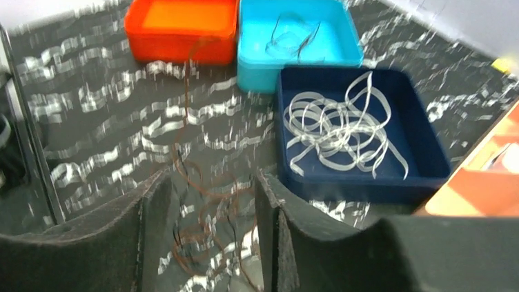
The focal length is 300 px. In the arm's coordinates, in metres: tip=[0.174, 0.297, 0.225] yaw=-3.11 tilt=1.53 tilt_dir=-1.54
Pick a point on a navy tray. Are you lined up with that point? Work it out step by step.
Navy tray: at (326, 183)
Spot straight below the gripper: (222, 278)
Gap right in the picture ~ 0.118 m
Gap up in the picture ~ 0.084 m
Picture right, in the arm's axes = (cos(yaw), sin(yaw)) = (cos(-3.11), sin(-3.11)) = (-1.000, -0.032)
Picture up, in the arm's axes = (-sin(yaw), cos(yaw)) = (0.032, -1.000)
Move = gap right * picture right + gap up * picture up = 0.118 * (-1.000, -0.032) + 0.084 * (0.032, -1.000) = (-0.115, -0.088) m
New position = tip + move = (0.174, 0.297) + (-0.115, -0.088) = (0.059, 0.209) m
Distance to move = sqrt((-0.115)**2 + (-0.088)**2) = 0.145 m
Lined up (within 0.02 m)? 0.145 >= 0.02, so no
